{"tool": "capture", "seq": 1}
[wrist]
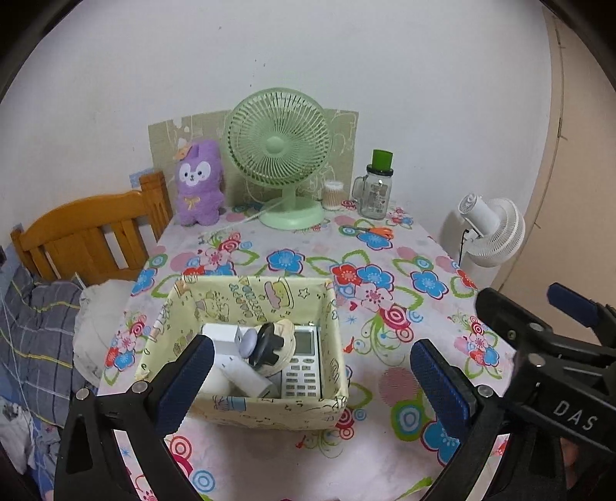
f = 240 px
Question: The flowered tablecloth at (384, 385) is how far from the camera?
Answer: 27.1 cm

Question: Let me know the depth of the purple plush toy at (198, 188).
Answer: 51.9 cm

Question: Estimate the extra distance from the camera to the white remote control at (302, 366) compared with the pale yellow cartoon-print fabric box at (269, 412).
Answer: 9.4 cm

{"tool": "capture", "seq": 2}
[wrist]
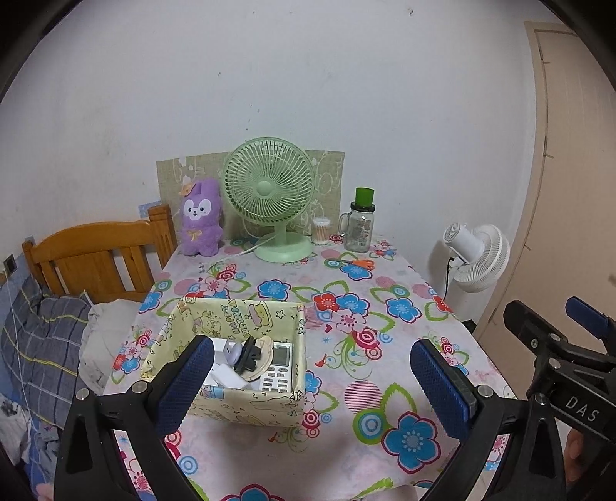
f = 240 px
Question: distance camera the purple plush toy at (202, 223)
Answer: 61.4 cm

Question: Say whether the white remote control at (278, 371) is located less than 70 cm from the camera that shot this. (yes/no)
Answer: yes

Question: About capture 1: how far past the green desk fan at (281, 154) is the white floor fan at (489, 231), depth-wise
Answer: 26.4 cm

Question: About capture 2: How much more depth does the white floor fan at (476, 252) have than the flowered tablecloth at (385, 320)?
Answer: 27.7 cm

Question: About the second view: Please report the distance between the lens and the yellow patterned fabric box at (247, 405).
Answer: 22.4 cm

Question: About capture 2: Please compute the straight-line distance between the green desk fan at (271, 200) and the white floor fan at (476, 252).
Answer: 74.5 cm

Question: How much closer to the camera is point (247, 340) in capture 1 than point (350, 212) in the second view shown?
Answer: 39.1 cm

